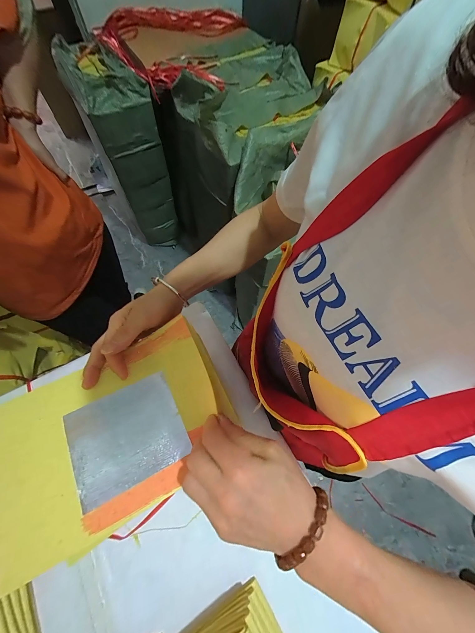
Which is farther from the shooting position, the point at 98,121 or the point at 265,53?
the point at 265,53

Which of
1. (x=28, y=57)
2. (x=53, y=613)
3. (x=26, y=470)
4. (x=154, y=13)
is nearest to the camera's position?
(x=26, y=470)

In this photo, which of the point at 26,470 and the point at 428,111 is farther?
the point at 26,470

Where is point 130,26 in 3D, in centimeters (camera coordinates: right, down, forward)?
(-50.2, -135.9, 112.2)

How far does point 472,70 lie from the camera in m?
0.119

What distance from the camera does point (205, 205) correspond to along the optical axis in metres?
1.351

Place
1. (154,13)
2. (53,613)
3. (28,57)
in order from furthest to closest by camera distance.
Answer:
(154,13) > (28,57) > (53,613)

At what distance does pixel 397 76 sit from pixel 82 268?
71.4 cm

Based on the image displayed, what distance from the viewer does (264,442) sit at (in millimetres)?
202

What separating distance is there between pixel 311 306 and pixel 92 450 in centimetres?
25.2

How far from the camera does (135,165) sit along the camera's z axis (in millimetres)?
1116

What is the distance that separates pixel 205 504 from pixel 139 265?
5.471 ft

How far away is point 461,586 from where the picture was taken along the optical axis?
177mm

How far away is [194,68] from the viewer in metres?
0.982

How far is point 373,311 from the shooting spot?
0.516 ft

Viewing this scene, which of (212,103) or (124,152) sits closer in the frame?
(212,103)

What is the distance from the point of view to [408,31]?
0.145 m

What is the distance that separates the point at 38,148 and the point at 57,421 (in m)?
0.591

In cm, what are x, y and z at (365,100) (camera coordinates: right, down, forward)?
(8.8, -15.0, 16.6)

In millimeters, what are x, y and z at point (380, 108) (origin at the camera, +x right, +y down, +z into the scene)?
(95, -138, 159)

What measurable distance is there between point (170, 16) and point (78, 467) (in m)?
2.021

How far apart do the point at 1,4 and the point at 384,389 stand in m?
0.788

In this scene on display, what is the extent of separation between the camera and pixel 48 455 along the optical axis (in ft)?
0.772
